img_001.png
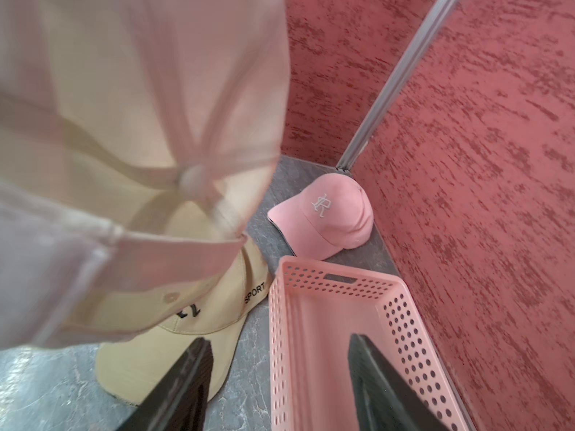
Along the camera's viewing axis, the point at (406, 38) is 0.66m out.
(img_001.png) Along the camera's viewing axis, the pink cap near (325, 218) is 0.53m out.
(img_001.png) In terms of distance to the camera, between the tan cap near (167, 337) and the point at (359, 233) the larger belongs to the point at (359, 233).
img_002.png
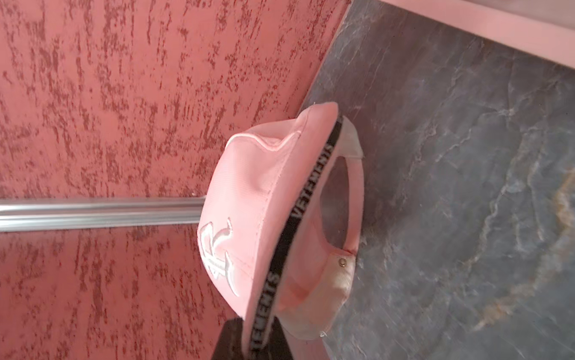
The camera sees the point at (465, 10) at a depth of 0.16m.
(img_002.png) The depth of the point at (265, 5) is 0.34m.
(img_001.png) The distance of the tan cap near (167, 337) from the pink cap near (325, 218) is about 0.35m.
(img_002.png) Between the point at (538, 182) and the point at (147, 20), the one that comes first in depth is the point at (538, 182).
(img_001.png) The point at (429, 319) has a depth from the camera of 0.56m.
